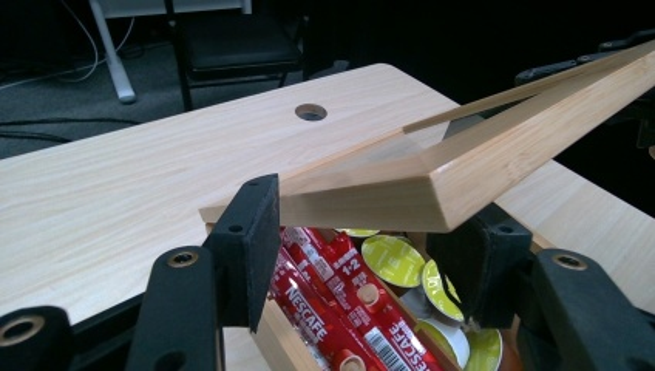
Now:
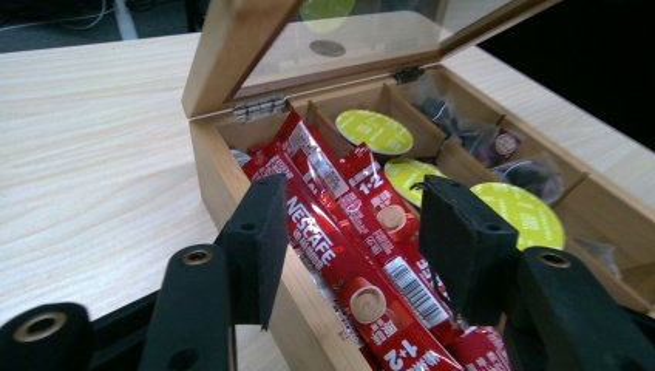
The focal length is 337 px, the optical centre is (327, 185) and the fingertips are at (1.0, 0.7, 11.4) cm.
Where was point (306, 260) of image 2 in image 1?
[305, 335]
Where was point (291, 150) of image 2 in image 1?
[287, 240]
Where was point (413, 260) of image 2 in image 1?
[386, 328]
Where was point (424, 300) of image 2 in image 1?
[394, 361]
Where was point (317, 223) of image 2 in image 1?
[311, 306]
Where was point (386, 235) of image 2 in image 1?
[365, 310]
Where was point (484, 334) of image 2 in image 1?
out of view
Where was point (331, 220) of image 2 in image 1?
[322, 301]
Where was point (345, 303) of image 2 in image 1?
[336, 370]
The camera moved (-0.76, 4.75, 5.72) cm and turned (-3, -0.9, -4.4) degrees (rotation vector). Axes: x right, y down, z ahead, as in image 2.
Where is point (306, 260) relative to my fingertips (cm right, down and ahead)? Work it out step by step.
Match in image 1: (305, 335)
Lens distortion: small
Corrected for the turn = (305, 335) rotated by (3, 0.9, 4.4) degrees = (300, 312)
Parallax in y = 312 - 260 = 52 px
Pixels from centre = 312 - 185 = 127 px
Depth = (focal length × move down - pixels from centre × move ahead) / parallax = (337 × 4.75 - 127 × 5.72) / 52 = (1600.75 - 726.44) / 52 = 874.31 / 52 = 16.8 cm
Right of the camera = (x - centre x) × depth / focal length = (306 - 327) × 16.8 / 337 = -1.0 cm
Down from the camera = (y - centre y) × depth / focal length = (260 - 185) × 16.8 / 337 = 3.7 cm
From the fingertips = (right, down, depth) - fingertips = (-1.0, 3.7, 16.8) - (1.0, 0.7, 11.4) = (-2.0, 3.0, 5.4) cm
Between the fingers? no
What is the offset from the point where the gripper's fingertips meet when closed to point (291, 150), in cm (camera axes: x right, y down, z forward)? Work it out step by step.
Match in image 1: (287, 240)
Lens distortion: small
Corrected for the turn = (287, 240) rotated by (3, 0.9, 4.4) degrees = (289, 219)
Parallax in y = 219 - 150 = 69 px
Pixels from centre = 219 - 185 = 34 px
Depth = (focal length × move down - pixels from centre × move ahead) / parallax = (337 × 4.75 - 34 × 5.72) / 69 = (1600.75 - 194.48) / 69 = 1406.27 / 69 = 20.4 cm
Right of the camera = (x - centre x) × depth / focal length = (291 - 327) × 20.4 / 337 = -2.2 cm
Down from the camera = (y - centre y) × depth / focal length = (150 - 185) × 20.4 / 337 = -2.1 cm
From the fingertips = (right, down, depth) - fingertips = (-2.2, -2.1, 20.4) - (1.0, 0.7, 11.4) = (-3.2, -2.8, 9.0) cm
Between the fingers? no
